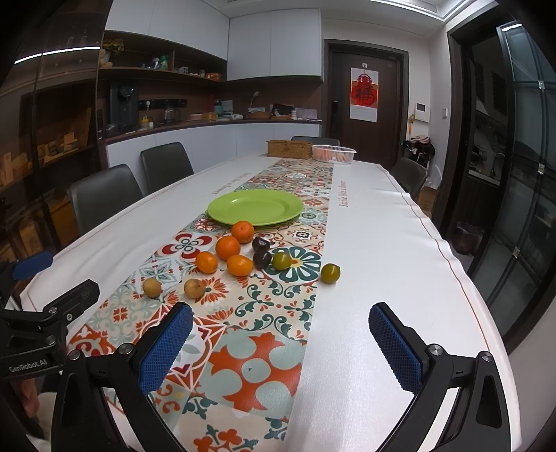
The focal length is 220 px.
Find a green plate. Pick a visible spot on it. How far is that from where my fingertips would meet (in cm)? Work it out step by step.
Where the fingertips would meet: at (283, 298), depth ≈ 12.9 cm
Green plate: at (261, 208), depth ≈ 50.1 cm
Forward = object depth − fingertip depth = 50.1 − 12.9 = 37.2 cm
Right of the fingertips ≈ -4.8 cm
Down from the fingertips ≈ -11.0 cm
Distance = √(forward² + right² + down²) = √(37.2² + (-4.8)² + (-11.0)²) = 39.1 cm
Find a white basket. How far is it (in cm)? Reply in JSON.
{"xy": [323, 153], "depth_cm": 109.3}
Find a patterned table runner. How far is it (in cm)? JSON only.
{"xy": [226, 394], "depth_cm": 15.2}
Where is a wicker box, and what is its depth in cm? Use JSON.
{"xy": [278, 148], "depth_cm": 116.6}
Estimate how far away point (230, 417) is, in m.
0.132
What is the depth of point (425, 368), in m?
0.054
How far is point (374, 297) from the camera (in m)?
0.264
